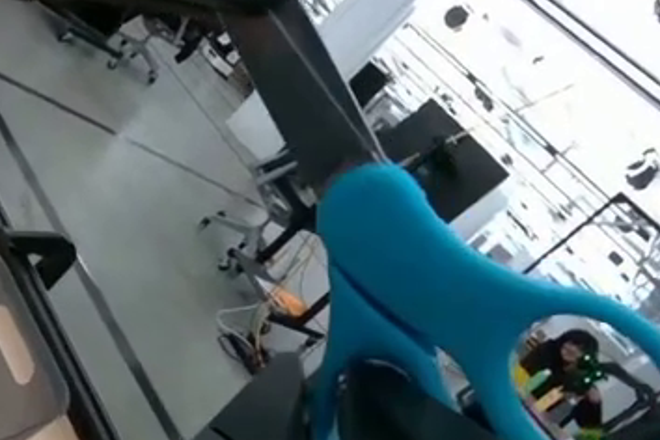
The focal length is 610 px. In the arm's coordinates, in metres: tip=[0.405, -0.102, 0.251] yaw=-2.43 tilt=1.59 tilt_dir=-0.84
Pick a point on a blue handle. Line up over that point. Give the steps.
Blue handle: at (424, 297)
Where the gripper would land: (318, 384)
Gap right in the image ≈ -0.003 m
Gap up in the image ≈ -0.008 m (measured parallel to the ground, though from here the point appears above the landing spot)
Image right, in the arm's axes = (cos(yaw), sin(yaw)) = (cos(-2.43), sin(-2.43)) = (-0.757, -0.653)
Image up, in the arm's axes = (-sin(yaw), cos(yaw)) = (0.653, -0.757)
Move = gap right × image right + gap up × image up = -0.003 × (-0.757, -0.653) + (-0.008) × (0.653, -0.757) = (-0.003, 0.008) m
Target = tip + move = (0.405, -0.102) + (-0.003, 0.008) = (0.402, -0.094) m
Distance to move = √((-0.003)² + 0.008²) = 0.009 m
Lined up to begin with (within 0.02 m)? 0.009 < 0.02, so yes
